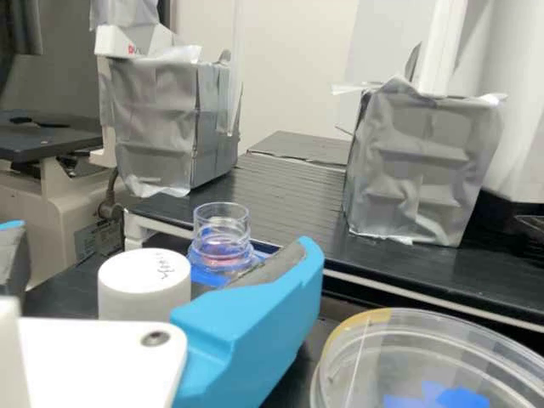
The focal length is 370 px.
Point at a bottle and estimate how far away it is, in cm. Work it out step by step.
Location: (222, 231)
Edge pixels: (189, 250), (250, 237)
Size in the image = √((250 − 189)² + (250 − 237)²) = 62 px
Actual size ≈ 3.8 cm
Depth = focal length × actual size / size in the image = 370 × 3.8 / 62 = 22.7 cm
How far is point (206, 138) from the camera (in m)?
0.35
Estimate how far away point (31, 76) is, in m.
1.07
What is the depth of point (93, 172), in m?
0.44
